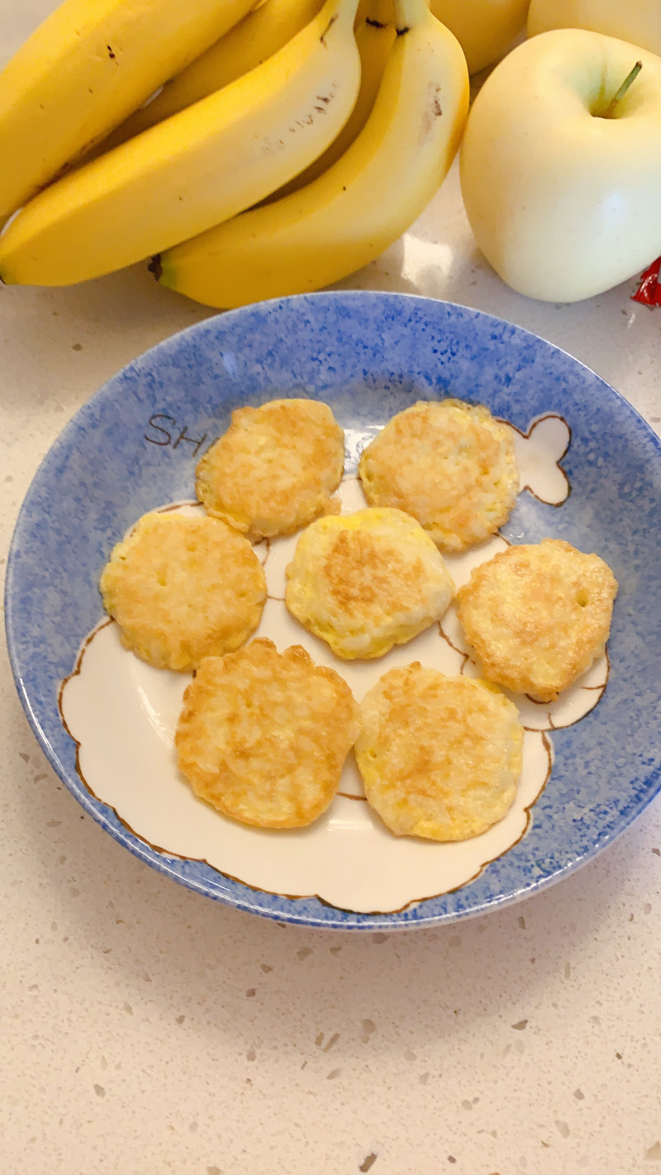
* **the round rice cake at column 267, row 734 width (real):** 0.058 metres
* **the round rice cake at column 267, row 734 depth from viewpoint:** 0.300 metres
